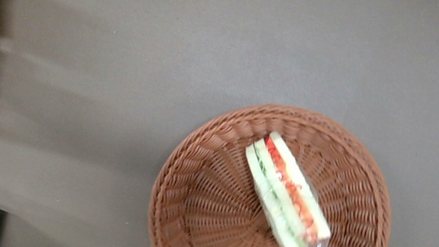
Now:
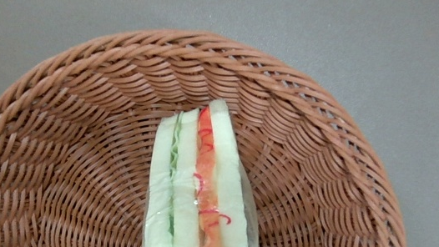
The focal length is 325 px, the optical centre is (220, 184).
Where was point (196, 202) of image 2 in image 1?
[282, 183]
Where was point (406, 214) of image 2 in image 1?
[384, 165]
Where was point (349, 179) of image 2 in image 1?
[348, 155]
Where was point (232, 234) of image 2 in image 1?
[304, 192]
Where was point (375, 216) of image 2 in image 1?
[365, 170]
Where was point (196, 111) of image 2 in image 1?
[263, 140]
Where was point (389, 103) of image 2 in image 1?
[360, 109]
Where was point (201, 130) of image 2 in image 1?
[269, 149]
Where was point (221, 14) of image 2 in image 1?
[260, 85]
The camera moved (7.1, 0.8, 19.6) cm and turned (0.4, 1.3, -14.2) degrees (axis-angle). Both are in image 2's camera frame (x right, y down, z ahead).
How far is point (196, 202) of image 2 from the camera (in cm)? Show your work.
In image 1: (282, 183)
Lens distortion: small
Corrected for the turn = (282, 183) rotated by (-0.4, -1.3, 14.2) degrees = (273, 200)
Parallax in x = 273 − 196 = 77 px
Pixels from centre = 273 − 220 = 53 px
Depth = (focal length × move right − pixels from centre × move ahead) ÷ parallax = (325 × 7.1 − 53 × 19.6) ÷ 77 = (2307.5 − 1038.8) ÷ 77 = 1268.7 ÷ 77 = 16.5 cm
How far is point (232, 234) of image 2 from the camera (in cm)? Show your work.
In image 1: (304, 192)
Lens distortion: small
Corrected for the turn = (304, 192) rotated by (-0.4, -1.3, 14.2) degrees = (292, 214)
Parallax in x = 292 − 232 = 60 px
Pixels from centre = 292 − 220 = 72 px
Depth = (focal length × move right − pixels from centre × move ahead) ÷ parallax = (325 × 7.1 − 72 × 19.6) ÷ 60 = (2307.5 − 1411.2) ÷ 60 = 896.3 ÷ 60 = 14.9 cm
